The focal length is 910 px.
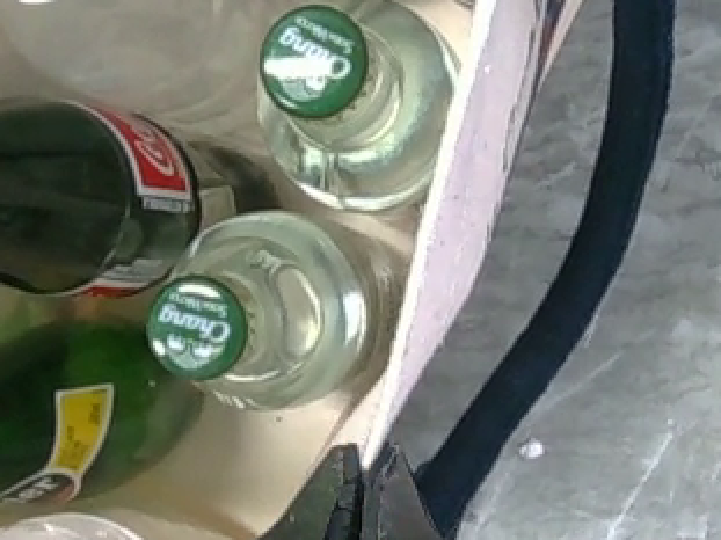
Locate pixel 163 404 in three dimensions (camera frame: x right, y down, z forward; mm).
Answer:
(-76, 52, 351)

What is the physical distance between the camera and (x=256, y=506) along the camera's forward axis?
1.300ft

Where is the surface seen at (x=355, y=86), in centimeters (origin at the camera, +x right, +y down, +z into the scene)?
(-0.1, -4.3, 22.4)

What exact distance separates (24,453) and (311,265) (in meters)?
0.107

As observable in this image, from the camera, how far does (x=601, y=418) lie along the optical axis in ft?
1.241

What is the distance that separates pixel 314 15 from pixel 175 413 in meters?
0.190

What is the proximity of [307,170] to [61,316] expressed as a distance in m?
0.158

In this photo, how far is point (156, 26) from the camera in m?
0.245

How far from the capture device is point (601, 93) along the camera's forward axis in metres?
0.377

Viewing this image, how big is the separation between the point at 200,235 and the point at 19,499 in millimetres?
102

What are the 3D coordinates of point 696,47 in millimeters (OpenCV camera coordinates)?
(135, -89, 369)

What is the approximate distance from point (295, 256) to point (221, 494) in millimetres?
163

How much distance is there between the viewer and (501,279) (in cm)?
38.5

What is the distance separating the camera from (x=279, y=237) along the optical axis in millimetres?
280

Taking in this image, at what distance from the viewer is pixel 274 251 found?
10.71 inches

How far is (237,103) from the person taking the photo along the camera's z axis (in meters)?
0.295

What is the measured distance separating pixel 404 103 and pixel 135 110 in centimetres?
8.3

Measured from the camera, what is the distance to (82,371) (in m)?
0.315
